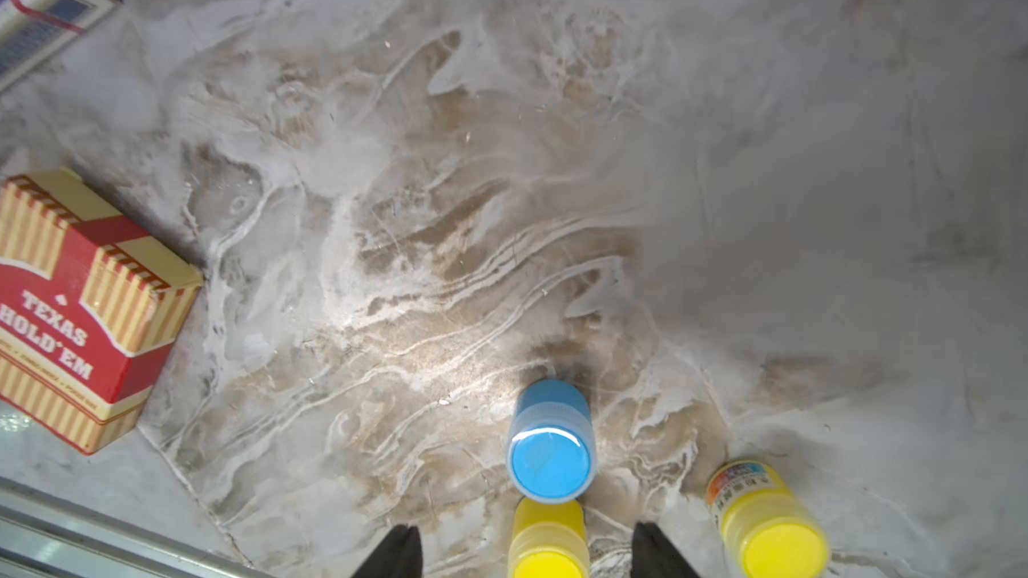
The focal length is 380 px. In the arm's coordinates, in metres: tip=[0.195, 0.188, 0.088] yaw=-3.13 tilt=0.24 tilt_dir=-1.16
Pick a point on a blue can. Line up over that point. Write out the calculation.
Blue can: pixel (549, 459)
Going straight down, the gripper lands at: (541, 444)
Gap right in the image ≈ 0.003 m
Gap up in the image ≈ -0.006 m
Image right, in the arm's axes = (cos(yaw), sin(yaw)) = (cos(-3.13), sin(-3.13)) = (-1.000, -0.012)
Image up, in the arm's axes = (-sin(yaw), cos(yaw)) = (0.012, -1.000)
Move = gap right × image right + gap up × image up = 0.003 × (-1.000, -0.012) + (-0.006) × (0.012, -1.000) = (-0.003, 0.006) m
Target = tip + move = (0.195, 0.188) + (-0.003, 0.006) = (0.192, 0.194) m
Distance to move = √((-0.003)² + 0.006²) = 0.007 m
Lined up before the move (within 0.02 m)? 0.007 < 0.02, so yes
